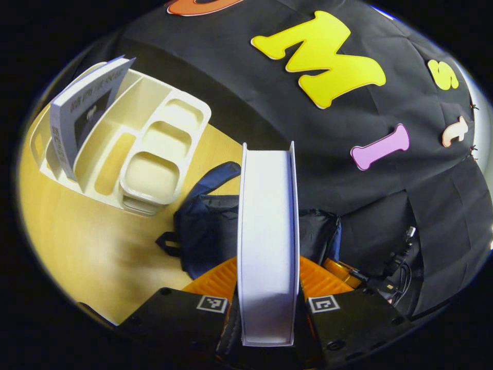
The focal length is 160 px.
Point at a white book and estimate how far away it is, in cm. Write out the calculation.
Location: (267, 232)
Opposite edges: (236, 245), (299, 245)
Size in pixels = 299 - 236 = 63 px
Real size ~ 4.1 cm
Depth = focal length * real size / size in pixels = 160 * 4.1 / 63 = 10.4 cm
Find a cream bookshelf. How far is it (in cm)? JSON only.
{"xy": [148, 149], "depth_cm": 18.3}
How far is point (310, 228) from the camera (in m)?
0.35
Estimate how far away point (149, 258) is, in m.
0.24
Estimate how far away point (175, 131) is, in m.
0.23
